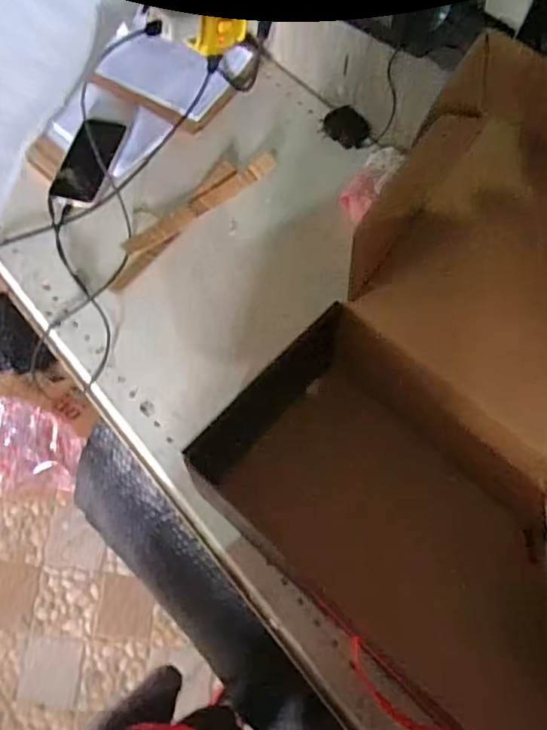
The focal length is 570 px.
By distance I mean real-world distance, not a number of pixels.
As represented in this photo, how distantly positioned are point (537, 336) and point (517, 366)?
1.29 inches

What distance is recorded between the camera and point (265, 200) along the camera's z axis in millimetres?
803

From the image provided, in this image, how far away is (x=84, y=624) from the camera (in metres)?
1.321

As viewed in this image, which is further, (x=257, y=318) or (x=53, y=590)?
(x=53, y=590)

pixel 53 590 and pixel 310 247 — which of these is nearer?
pixel 310 247

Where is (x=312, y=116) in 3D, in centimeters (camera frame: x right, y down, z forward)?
(5.9, -37.8, 87.0)

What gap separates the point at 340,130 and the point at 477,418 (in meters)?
0.509

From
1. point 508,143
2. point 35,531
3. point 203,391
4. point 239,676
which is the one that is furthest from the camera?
point 35,531

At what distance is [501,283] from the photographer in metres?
0.544

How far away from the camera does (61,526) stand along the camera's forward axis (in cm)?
141.0

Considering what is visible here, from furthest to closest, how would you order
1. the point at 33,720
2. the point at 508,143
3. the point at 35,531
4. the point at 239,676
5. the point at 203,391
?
the point at 35,531 → the point at 33,720 → the point at 239,676 → the point at 203,391 → the point at 508,143

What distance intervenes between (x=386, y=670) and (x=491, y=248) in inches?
16.59

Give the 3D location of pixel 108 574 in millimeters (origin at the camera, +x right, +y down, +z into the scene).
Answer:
(-393, 497, 1360)

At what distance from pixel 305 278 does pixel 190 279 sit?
0.496ft

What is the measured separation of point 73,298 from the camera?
2.453 feet

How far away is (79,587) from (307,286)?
1.009 meters

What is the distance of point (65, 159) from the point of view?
0.839 metres

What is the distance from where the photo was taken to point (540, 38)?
0.600 metres

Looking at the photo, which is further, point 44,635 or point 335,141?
point 44,635

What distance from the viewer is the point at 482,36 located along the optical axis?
1.387 ft

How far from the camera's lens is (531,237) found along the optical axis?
0.526m

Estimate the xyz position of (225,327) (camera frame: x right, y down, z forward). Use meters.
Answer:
(-0.061, -0.048, 0.730)

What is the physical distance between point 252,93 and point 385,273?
0.465 meters
